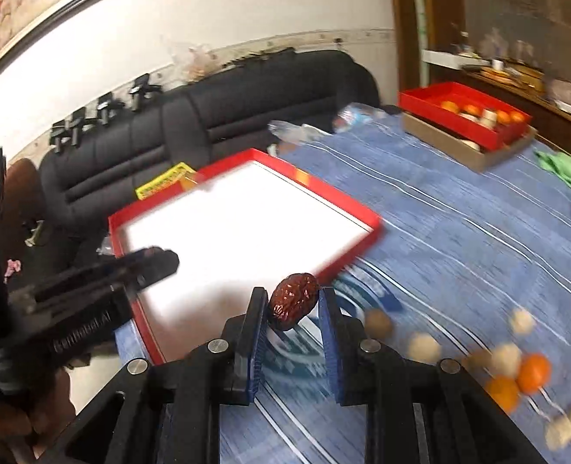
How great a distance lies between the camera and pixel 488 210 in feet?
0.919

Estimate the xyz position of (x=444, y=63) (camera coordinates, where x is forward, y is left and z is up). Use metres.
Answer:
(0.771, -0.635, 0.682)

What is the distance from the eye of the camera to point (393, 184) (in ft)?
1.167

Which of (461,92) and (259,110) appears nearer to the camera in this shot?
(461,92)

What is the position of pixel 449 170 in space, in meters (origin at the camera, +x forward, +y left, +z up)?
(0.360, -0.261, 0.098)

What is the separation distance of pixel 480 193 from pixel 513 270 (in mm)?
146

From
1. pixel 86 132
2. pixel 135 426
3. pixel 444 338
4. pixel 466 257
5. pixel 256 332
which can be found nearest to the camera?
pixel 135 426

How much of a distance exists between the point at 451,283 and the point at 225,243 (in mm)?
248

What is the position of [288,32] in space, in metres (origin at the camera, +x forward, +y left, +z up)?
(1.113, -0.011, 1.045)

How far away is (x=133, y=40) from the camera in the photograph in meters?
0.879

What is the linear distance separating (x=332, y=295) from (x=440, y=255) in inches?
7.80

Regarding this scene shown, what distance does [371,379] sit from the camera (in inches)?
2.69

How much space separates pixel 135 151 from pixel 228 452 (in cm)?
118.8

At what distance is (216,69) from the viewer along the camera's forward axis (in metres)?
1.109

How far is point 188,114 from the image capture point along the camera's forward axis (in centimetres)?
103.0

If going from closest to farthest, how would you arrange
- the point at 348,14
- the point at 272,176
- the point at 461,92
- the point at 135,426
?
the point at 135,426
the point at 272,176
the point at 461,92
the point at 348,14

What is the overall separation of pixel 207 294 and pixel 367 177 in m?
0.276

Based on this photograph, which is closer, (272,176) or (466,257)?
(466,257)

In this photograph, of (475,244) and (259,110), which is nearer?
(475,244)

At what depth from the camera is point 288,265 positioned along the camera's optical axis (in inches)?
10.56

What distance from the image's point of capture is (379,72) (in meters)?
1.325

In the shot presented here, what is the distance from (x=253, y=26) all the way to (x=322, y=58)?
40.0 centimetres

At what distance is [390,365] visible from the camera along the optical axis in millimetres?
69
